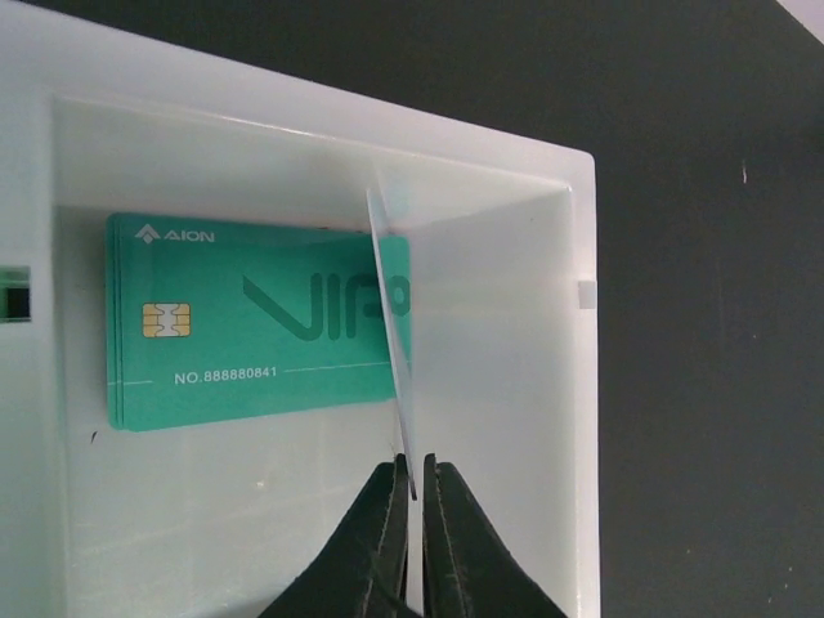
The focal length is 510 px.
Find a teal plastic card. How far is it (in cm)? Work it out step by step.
Location: (238, 321)
Edges: (109, 322), (383, 319)
Apparent size = sqrt((383 - 109)**2 + (322 - 319)**2) = 274 px
True size ~ 7.8 cm
Distance = focal length * true size / apparent size = 510 * 7.8 / 274 = 14.5 cm
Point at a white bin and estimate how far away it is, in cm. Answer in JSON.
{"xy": [193, 522], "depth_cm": 14.1}
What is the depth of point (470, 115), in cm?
20.4
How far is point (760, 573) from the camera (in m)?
0.354
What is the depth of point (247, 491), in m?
0.150
